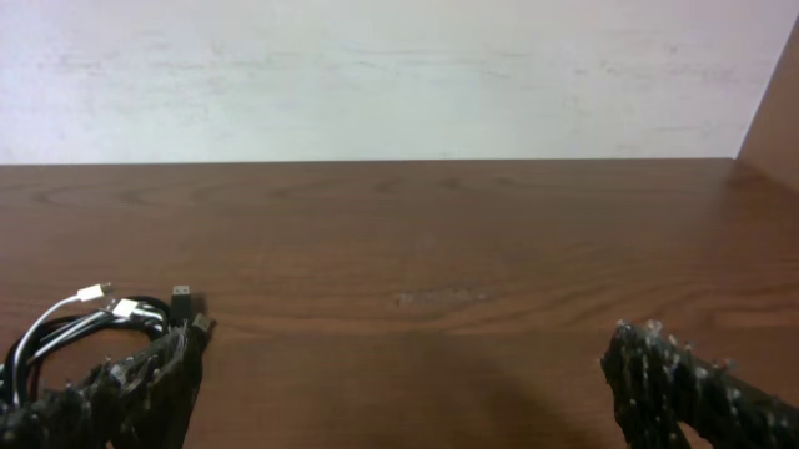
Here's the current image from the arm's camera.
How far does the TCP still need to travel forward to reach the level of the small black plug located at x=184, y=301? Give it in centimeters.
20 cm.
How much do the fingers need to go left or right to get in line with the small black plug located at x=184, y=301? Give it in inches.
Left: 7 in.
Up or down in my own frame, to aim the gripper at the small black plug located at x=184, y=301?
Down.
